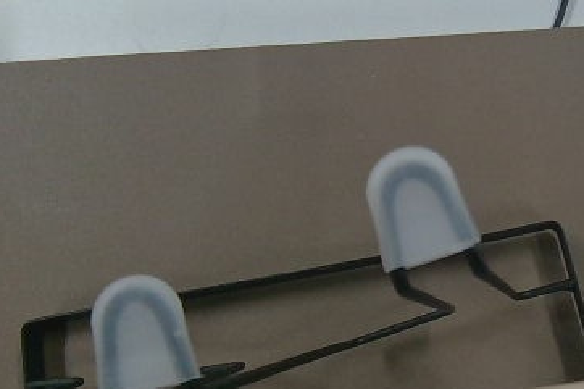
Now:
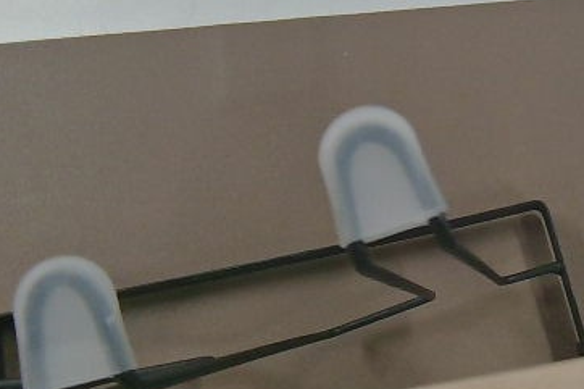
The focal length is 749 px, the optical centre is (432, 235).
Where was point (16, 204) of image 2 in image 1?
[58, 213]
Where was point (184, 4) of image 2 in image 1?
[214, 20]
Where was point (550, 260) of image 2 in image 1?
[564, 277]
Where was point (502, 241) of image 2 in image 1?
[517, 256]
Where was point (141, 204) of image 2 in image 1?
[176, 215]
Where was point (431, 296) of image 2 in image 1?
[451, 309]
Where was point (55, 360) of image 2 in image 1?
[128, 368]
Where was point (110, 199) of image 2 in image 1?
[147, 210]
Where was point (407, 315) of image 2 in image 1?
[427, 327]
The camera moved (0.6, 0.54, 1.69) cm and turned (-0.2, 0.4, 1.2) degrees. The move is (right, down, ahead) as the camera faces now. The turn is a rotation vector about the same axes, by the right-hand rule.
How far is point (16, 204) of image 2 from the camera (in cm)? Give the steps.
Same point in image 1: (58, 213)
Lens distortion: small
Corrected for the turn = (58, 213) rotated by (0.2, -0.4, -1.2) degrees = (51, 218)
Parallax in x = 51 - 16 = 35 px
Pixels from centre = 51 - 432 = -381 px
Depth = (focal length · move right - pixels from centre · move ahead) / parallax = (749 · 0.6 - (-381) · 1.69) / 35 = (449.4 - (-643.89)) / 35 = 1093.29 / 35 = 31.2 cm
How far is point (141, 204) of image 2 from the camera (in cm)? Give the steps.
Same point in image 1: (176, 215)
Lens distortion: small
Corrected for the turn = (176, 215) rotated by (0.2, -0.4, -1.2) degrees = (170, 218)
Parallax in x = 170 - 141 = 29 px
Pixels from centre = 170 - 432 = -262 px
Depth = (focal length · move right - pixels from centre · move ahead) / parallax = (749 · 0.6 - (-262) · 1.69) / 29 = (449.4 - (-442.78)) / 29 = 892.18 / 29 = 30.8 cm
